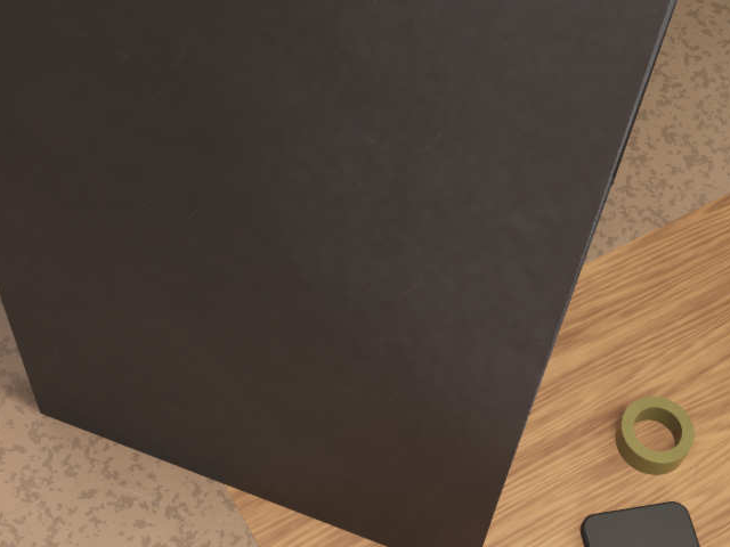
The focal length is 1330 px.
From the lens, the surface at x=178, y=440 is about 82.2 cm away.
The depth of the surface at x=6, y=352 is 89.6 cm.
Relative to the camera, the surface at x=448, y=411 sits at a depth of 66.2 cm.
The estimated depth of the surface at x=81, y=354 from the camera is 77.3 cm.
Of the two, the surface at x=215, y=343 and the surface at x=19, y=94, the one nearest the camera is the surface at x=19, y=94.
